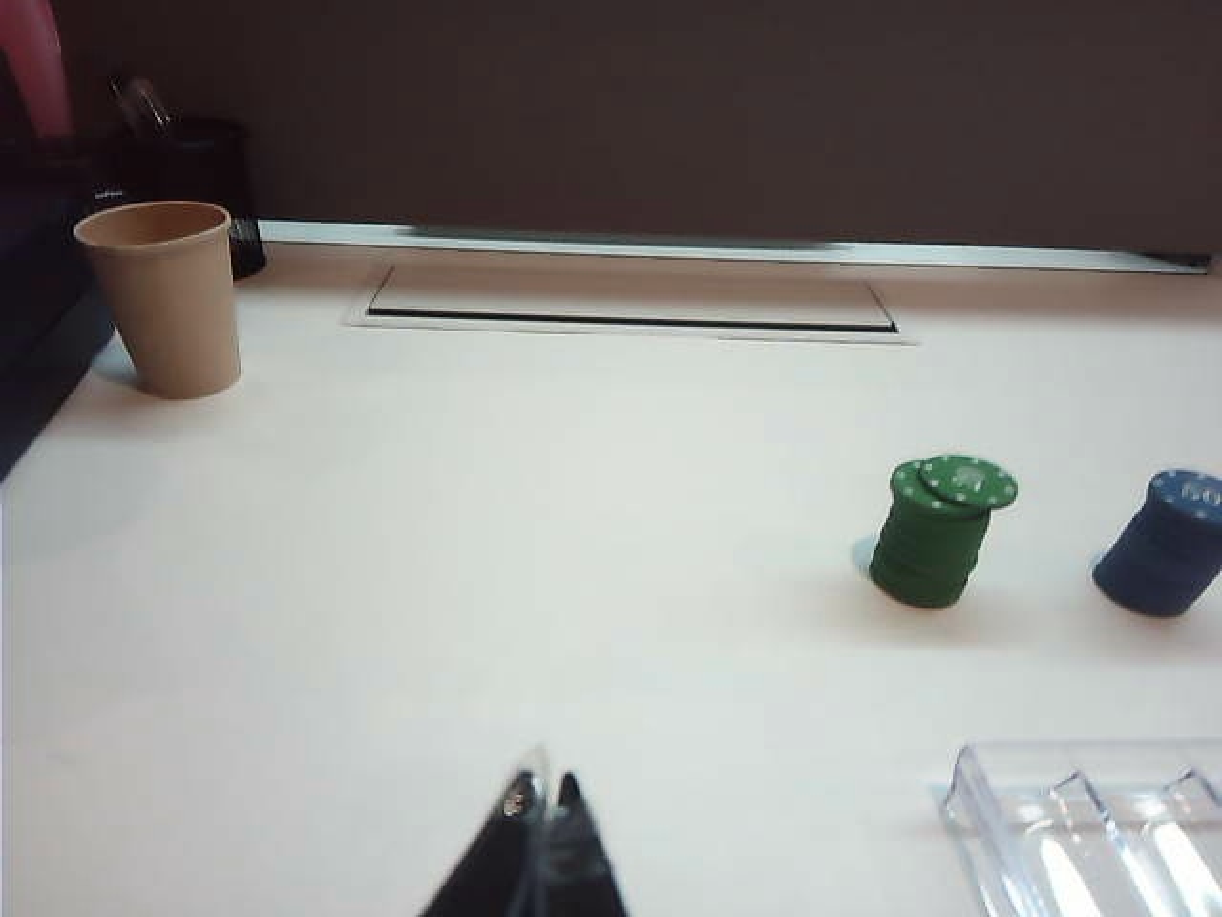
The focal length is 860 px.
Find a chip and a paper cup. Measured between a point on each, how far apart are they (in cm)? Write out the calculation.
Chip: at (967, 482), depth: about 35.4 cm
Paper cup: at (167, 295), depth: about 45.5 cm
Offset across the image: about 39.1 cm
Depth offset = 45.5 - 35.4 = 10.1 cm
Total distance = sqrt(offset across the image^2 + depth offset^2) = sqrt(39.1^2 + 10.1^2) = 40.4 cm
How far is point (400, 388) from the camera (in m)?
0.515
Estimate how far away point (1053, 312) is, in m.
0.652
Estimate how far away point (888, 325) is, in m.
0.619
